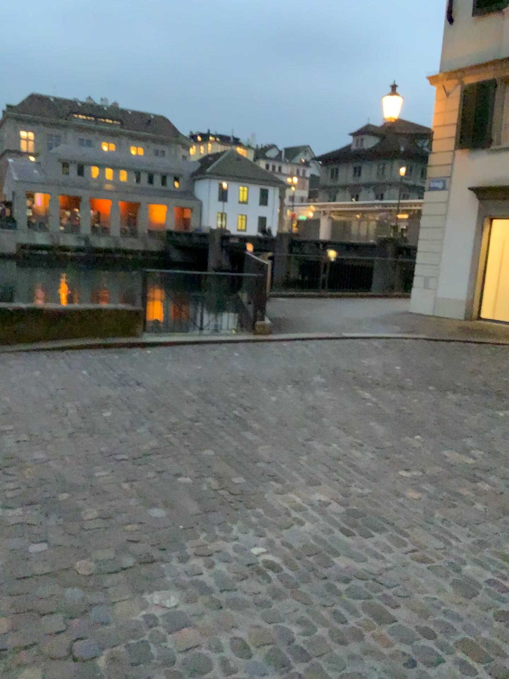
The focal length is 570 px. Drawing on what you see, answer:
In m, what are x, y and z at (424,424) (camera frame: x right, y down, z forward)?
(1.45, 0.78, 4.81)

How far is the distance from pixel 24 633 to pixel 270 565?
3.25 feet

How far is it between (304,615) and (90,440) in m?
2.31

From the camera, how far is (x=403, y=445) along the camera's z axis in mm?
4168

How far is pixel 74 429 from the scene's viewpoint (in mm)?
4176

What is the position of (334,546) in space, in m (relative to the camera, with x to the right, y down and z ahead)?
(0.37, 0.99, 2.61)

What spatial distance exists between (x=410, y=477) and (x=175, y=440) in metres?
1.63

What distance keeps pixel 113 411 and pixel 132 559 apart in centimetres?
240

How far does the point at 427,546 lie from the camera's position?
2646mm

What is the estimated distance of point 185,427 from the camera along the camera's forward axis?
4340 millimetres

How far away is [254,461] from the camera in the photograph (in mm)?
3703

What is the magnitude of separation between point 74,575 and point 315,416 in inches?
114

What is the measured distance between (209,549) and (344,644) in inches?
31.1

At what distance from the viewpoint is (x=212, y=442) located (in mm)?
4023

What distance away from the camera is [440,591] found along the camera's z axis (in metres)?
2.29

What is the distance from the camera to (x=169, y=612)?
2062 mm

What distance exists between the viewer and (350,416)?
16.2 feet

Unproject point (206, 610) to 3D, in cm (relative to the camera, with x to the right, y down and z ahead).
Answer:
(-17, 103, 209)
